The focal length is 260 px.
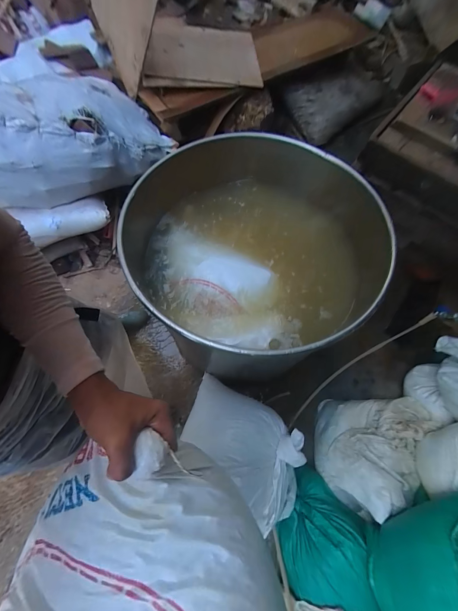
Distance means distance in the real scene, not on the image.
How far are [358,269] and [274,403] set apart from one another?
0.753 meters

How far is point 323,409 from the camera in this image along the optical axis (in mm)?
1210

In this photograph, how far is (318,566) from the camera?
0.879 meters

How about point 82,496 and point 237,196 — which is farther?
point 237,196

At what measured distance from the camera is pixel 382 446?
99.0cm

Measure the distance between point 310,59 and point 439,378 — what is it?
1.885m

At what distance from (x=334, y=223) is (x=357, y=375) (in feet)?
2.468

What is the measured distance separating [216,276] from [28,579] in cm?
75.5

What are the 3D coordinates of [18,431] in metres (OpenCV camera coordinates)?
(-0.347, 0.207, 0.421)

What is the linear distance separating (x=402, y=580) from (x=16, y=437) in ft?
3.660

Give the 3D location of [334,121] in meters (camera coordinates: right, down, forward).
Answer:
(0.711, -1.236, 1.719)

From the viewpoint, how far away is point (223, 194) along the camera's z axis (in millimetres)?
1045

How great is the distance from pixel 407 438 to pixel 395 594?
17.99 inches

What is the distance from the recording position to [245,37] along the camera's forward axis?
4.733ft

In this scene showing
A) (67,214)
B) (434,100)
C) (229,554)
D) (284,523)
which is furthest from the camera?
(67,214)

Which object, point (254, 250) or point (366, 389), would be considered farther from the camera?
point (366, 389)

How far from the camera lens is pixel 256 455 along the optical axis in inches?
33.87

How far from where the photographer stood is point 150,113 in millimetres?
1393

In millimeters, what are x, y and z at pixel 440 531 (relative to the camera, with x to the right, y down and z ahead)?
(605, 647, 733)

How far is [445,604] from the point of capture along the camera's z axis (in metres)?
0.656

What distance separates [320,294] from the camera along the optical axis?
0.858 meters

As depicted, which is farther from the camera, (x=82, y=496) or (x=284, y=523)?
(x=284, y=523)

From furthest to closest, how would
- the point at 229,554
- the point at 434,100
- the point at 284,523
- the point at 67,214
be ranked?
the point at 67,214
the point at 284,523
the point at 434,100
the point at 229,554
